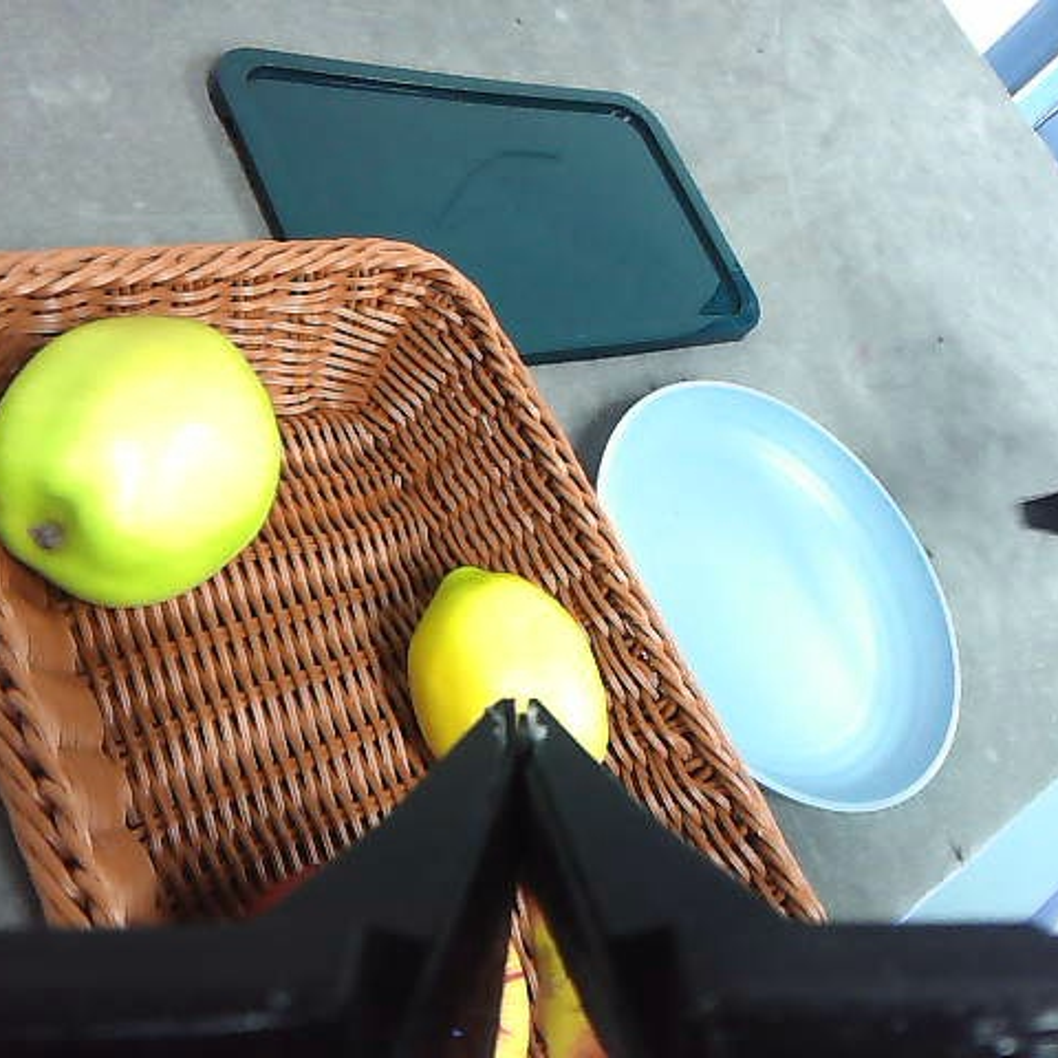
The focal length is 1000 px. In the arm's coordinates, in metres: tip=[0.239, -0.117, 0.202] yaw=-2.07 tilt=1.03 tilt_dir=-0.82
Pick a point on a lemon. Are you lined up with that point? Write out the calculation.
Lemon: at (499, 651)
Where the gripper would land if it went straight down: (182, 1008)
Offset right in the image ≈ 0.060 m
Offset up in the image ≈ 0.090 m
Image right, in the arm's axes = (cos(yaw), sin(yaw)) = (cos(-2.07), sin(-2.07)) = (-0.479, -0.878)
Image up, in the arm's axes = (-sin(yaw), cos(yaw)) = (0.878, -0.479)
Move = offset right × image right + offset up × image up = 0.060 × (-0.479, -0.878) + 0.090 × (0.878, -0.479) = (0.050, -0.096) m
Goal = tip + move = (0.239, -0.117) + (0.050, -0.096) = (0.289, -0.213) m
Length of the move = √(0.050² + (-0.096)²) = 0.108 m
Lined up (within 0.02 m)? 0.108 ≥ 0.02, so no
